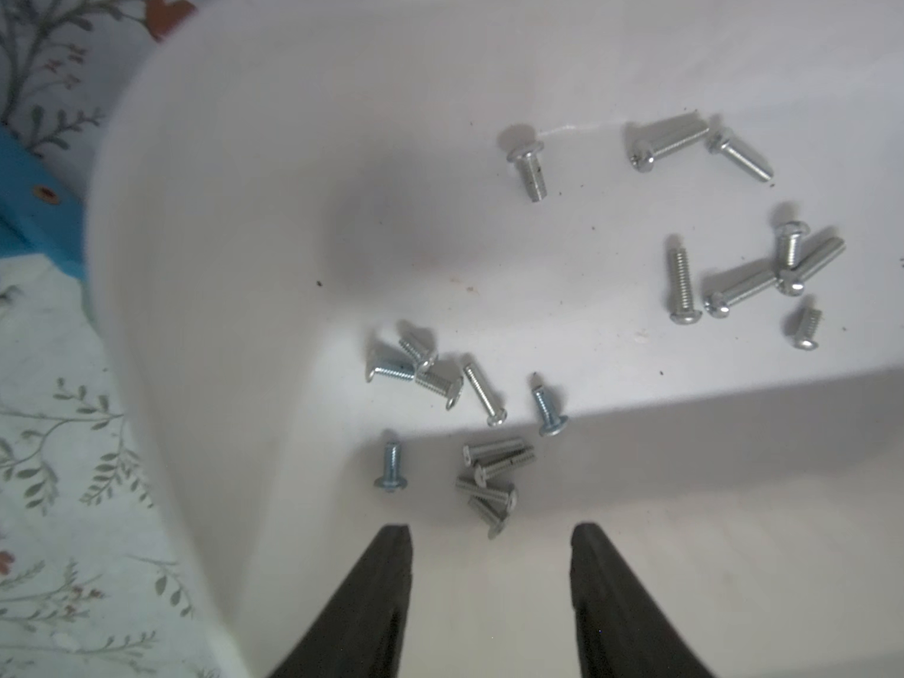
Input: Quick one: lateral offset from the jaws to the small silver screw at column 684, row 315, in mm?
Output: 61 mm to the right.
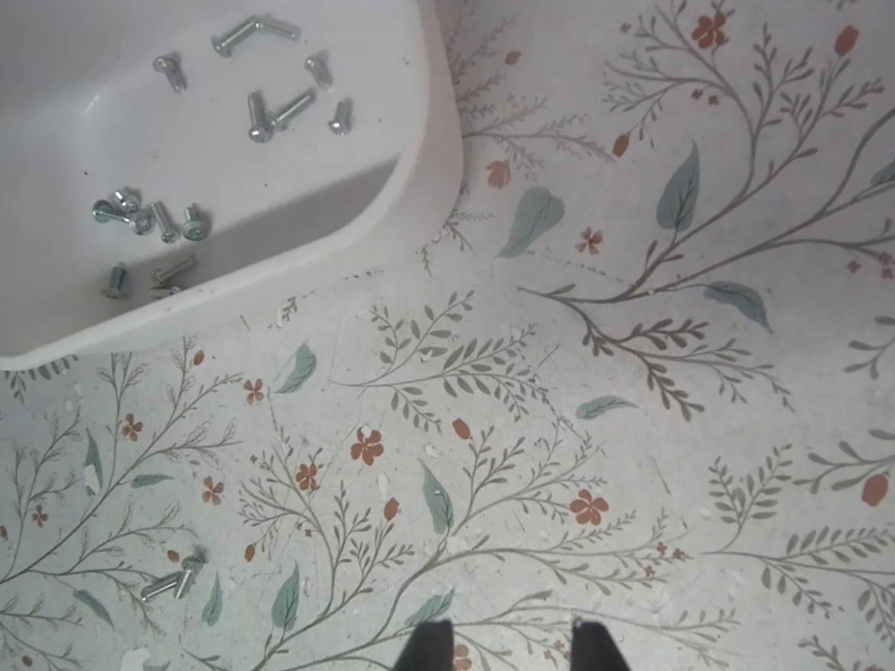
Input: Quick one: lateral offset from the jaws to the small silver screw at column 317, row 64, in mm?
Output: 93 mm to the left.
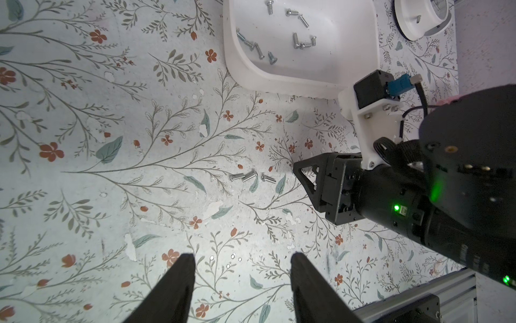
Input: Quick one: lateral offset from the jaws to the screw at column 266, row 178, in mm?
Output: 29 mm to the right.
